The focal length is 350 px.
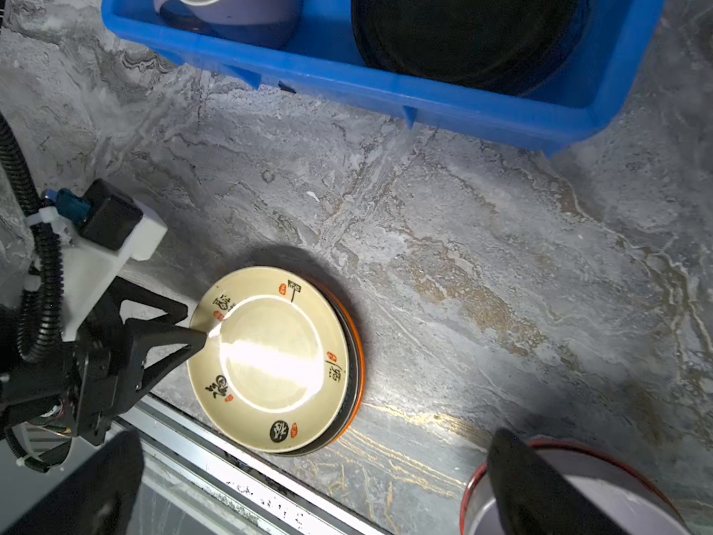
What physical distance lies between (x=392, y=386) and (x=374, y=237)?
119mm

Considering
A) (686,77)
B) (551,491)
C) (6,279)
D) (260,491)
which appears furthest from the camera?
(6,279)

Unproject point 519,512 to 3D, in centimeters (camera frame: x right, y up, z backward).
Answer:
(3.7, -5.3, -9.1)

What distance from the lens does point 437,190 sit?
29.4 centimetres

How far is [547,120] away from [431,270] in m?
0.138

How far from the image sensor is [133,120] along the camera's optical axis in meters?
0.369

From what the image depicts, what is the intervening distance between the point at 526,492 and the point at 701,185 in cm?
26.6

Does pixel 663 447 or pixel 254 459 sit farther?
pixel 254 459

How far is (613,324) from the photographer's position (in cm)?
27.0

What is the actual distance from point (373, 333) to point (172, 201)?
9.80 inches

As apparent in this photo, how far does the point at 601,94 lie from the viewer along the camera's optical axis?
0.586 feet

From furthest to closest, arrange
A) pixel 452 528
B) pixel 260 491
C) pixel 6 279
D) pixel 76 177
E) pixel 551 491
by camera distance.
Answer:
1. pixel 6 279
2. pixel 76 177
3. pixel 260 491
4. pixel 452 528
5. pixel 551 491

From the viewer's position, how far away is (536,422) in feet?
0.934

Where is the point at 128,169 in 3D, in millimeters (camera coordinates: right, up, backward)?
(-263, 105, -373)

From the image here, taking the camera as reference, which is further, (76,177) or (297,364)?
(76,177)

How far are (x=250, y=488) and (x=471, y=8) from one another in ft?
1.418

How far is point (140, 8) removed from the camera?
0.881 ft

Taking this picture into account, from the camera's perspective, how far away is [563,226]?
27.4cm

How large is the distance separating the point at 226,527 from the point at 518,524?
0.365 metres

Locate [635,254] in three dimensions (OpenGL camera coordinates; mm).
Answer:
(186, 9, -265)

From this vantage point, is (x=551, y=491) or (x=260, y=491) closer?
(x=551, y=491)

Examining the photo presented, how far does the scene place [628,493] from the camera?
19.5 cm

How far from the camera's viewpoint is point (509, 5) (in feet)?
0.829
